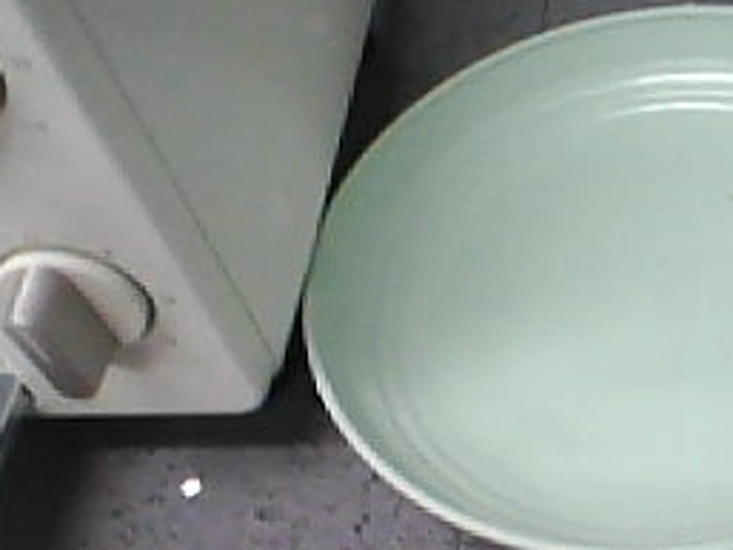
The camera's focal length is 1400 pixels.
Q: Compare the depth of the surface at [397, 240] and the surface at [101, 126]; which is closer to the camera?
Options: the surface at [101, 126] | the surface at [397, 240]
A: the surface at [101, 126]
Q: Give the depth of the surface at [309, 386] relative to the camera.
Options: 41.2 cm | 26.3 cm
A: 41.2 cm
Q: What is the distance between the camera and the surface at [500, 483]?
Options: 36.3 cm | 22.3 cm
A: 36.3 cm
